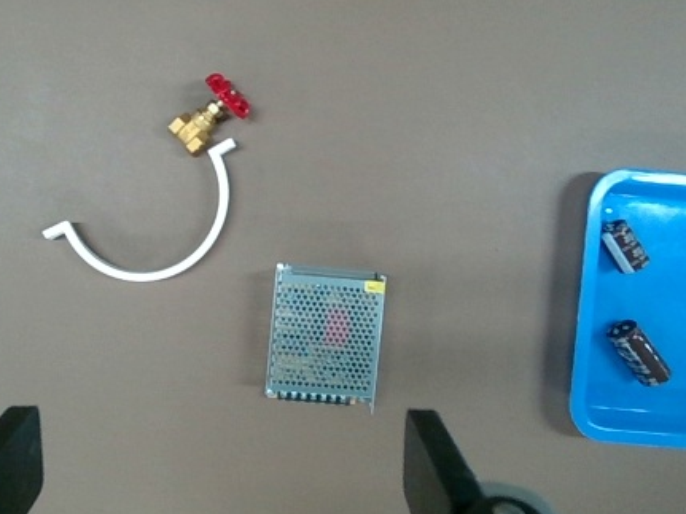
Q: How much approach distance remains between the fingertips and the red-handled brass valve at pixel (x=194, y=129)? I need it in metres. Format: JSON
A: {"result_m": 0.422}
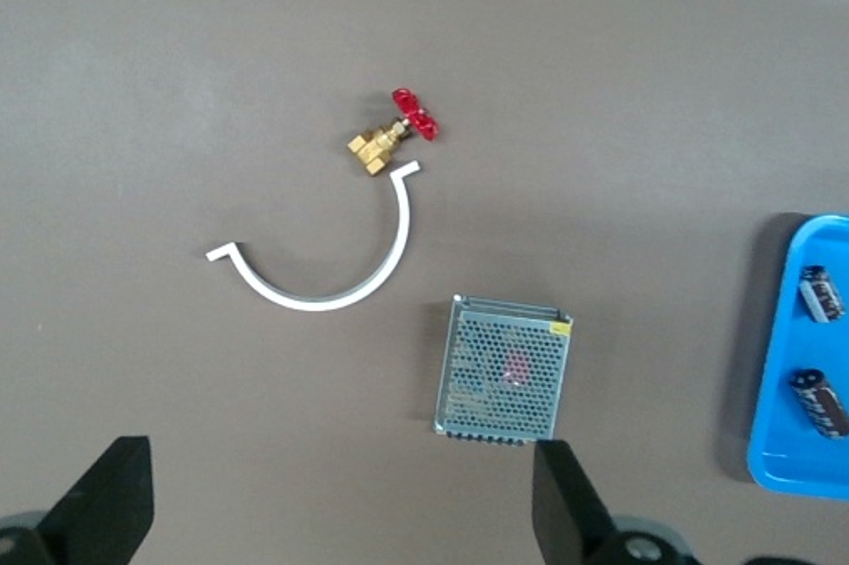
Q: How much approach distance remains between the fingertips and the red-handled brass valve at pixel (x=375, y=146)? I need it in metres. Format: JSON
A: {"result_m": 0.398}
